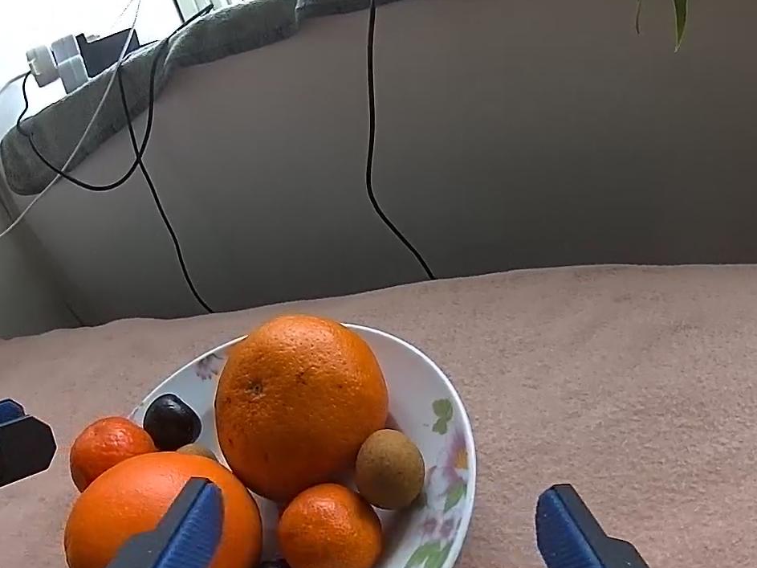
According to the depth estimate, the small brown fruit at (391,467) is 165 millimetres from the camera.
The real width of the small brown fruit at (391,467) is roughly 24 millimetres.
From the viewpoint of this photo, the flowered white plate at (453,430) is 178 millimetres away.
